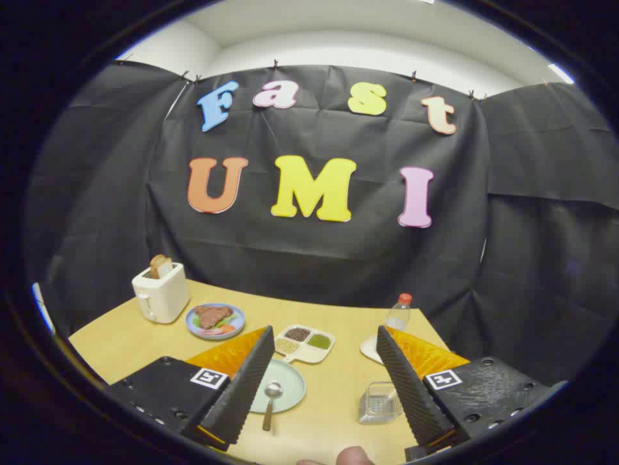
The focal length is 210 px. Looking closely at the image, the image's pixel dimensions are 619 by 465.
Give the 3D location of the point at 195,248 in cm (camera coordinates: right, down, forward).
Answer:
(-54.3, 8.2, 87.6)

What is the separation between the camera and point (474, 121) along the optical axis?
0.690 meters

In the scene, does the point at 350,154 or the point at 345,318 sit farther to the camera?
the point at 350,154

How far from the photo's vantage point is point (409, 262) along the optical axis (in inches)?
32.73

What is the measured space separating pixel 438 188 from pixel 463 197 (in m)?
0.154

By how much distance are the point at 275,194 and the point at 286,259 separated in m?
0.314

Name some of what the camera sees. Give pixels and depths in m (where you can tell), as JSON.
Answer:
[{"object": "bottle", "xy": [398, 313], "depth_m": 0.448}, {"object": "wire cutlery holder", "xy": [380, 402]}, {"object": "white toaster", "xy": [161, 294]}, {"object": "pale green plate", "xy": [289, 382], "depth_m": 0.344}, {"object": "divided white dish", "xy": [304, 341], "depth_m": 0.508}]

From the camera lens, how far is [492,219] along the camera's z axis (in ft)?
2.337

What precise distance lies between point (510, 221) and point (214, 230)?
134.5 cm

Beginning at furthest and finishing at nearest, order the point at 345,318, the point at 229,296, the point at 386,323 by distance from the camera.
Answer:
the point at 229,296 > the point at 345,318 > the point at 386,323

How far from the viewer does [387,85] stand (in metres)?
0.746

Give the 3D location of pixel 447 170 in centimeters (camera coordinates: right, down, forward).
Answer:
(61.5, -33.2, 74.8)

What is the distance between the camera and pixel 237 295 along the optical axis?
30.55 inches

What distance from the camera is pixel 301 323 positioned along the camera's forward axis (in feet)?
2.048

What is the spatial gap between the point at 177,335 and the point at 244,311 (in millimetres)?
274

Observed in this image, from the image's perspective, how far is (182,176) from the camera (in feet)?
2.733

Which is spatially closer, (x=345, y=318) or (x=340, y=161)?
(x=345, y=318)

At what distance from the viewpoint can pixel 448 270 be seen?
80.4 centimetres
